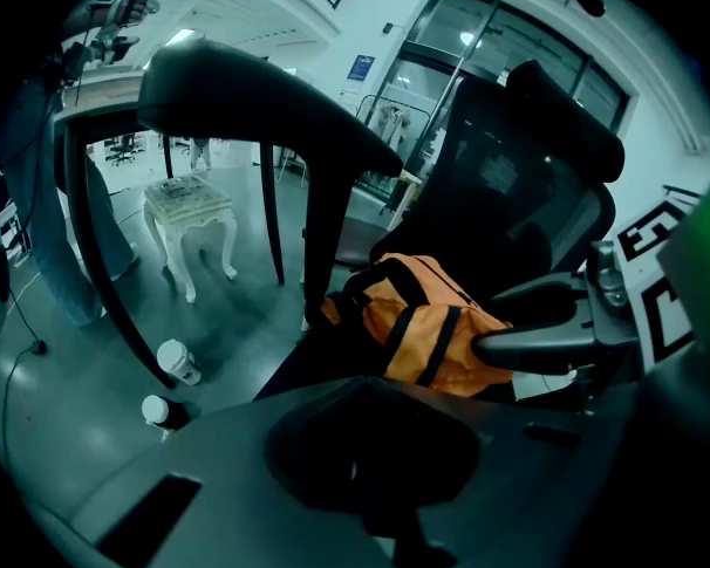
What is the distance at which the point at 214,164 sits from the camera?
2.407 m

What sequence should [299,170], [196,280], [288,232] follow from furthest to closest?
1. [299,170]
2. [288,232]
3. [196,280]

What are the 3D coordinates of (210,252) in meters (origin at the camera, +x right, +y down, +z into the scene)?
(-0.832, -0.187, 0.857)

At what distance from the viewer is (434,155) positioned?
84.95 inches

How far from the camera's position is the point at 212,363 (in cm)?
51.1

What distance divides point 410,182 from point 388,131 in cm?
206.2

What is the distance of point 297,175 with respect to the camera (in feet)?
8.732

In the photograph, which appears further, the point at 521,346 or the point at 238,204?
the point at 238,204

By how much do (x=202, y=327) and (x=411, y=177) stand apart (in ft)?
3.487

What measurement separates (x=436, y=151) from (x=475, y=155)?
2.668 m

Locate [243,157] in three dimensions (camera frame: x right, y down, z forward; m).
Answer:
(-1.998, -2.262, 2.488)

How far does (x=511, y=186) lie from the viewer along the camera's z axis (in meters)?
0.273

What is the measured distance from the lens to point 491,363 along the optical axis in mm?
109

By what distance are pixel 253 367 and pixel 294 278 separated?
525 mm

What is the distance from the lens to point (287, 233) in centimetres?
128.9

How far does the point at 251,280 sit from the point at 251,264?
13.2 cm

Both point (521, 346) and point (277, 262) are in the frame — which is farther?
point (277, 262)

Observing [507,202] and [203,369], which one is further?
[203,369]

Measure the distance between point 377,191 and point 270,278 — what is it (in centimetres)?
268.5

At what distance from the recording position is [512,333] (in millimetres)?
104

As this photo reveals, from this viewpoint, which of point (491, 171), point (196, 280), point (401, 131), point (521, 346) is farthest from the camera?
point (401, 131)

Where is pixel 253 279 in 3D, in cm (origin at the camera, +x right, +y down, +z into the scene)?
(-52.4, -2.7, 85.0)

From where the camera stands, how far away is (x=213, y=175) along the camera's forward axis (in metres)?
1.766
